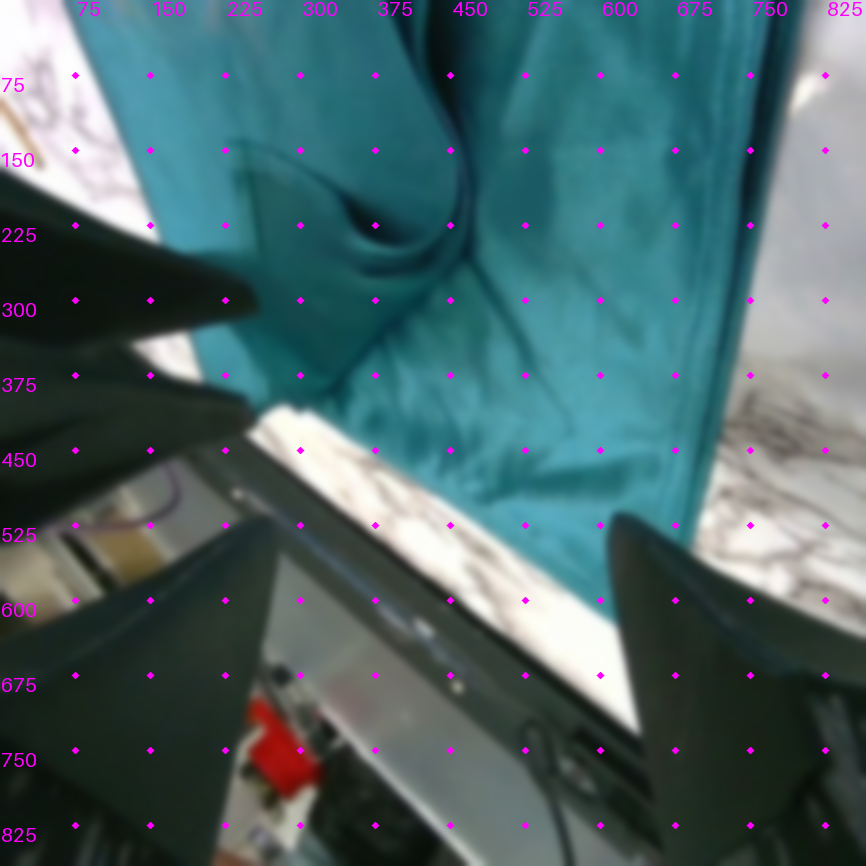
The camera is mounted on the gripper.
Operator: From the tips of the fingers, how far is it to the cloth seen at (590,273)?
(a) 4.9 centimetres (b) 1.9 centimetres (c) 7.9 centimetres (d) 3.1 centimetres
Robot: c
